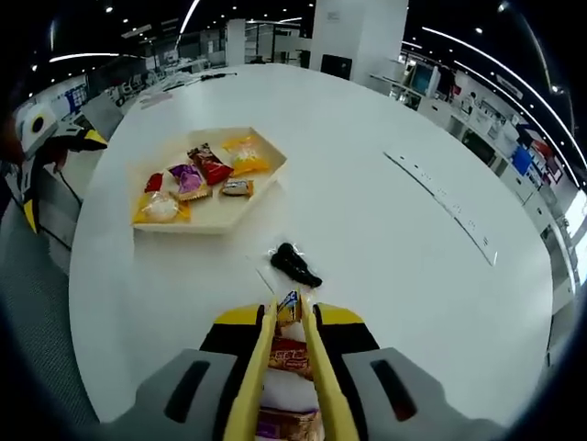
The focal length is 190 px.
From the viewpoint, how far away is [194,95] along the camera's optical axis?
559 millimetres

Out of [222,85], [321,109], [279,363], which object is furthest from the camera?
[222,85]

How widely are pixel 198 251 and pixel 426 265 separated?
253 millimetres

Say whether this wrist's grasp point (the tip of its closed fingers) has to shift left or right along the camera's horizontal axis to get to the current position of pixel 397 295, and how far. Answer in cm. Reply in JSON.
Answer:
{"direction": "right", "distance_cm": 9.5}

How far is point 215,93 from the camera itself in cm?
55.5

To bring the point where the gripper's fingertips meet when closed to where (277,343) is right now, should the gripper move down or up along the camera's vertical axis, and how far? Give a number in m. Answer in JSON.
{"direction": "down", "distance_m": 0.036}

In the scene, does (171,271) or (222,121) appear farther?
(222,121)

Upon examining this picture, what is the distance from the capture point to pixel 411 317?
14.6 centimetres

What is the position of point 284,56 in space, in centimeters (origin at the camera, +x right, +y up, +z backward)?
(-18.4, 509.3, -438.7)

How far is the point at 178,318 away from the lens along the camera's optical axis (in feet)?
0.443

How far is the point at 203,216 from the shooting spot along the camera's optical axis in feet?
0.656

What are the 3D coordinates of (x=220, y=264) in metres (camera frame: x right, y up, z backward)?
(-0.067, -0.041, -0.173)

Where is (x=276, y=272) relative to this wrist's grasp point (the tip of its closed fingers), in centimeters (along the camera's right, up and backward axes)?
(-2.4, 0.9, -4.5)

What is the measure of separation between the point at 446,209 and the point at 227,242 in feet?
1.095

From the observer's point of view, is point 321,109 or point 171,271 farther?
point 321,109

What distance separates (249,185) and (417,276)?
221 mm

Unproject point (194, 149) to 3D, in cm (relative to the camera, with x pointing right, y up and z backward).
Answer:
(-15.0, 11.3, -26.3)

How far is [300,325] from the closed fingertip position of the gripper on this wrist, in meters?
0.034

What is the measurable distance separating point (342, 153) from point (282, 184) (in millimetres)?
134

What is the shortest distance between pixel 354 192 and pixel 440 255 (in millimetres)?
147

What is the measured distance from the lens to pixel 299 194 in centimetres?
23.7

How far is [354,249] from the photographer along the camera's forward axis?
193mm

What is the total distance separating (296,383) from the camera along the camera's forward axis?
0.111 metres

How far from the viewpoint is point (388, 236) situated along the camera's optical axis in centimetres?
20.6

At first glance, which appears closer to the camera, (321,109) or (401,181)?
(401,181)

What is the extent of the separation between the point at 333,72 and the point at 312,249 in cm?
282.5

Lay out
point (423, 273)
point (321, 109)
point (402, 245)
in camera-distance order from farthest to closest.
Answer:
1. point (321, 109)
2. point (402, 245)
3. point (423, 273)
